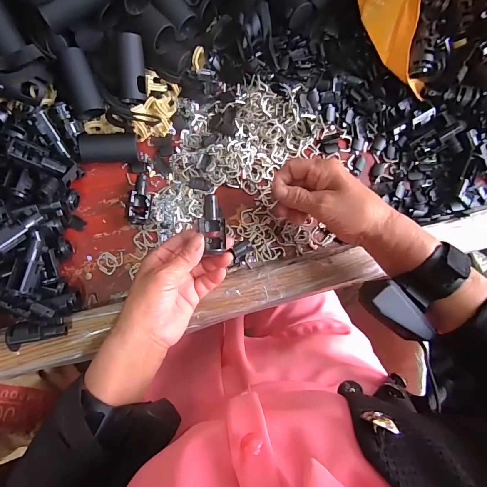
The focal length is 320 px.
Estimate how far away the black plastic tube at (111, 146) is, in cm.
36.1
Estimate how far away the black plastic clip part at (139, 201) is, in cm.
36.1
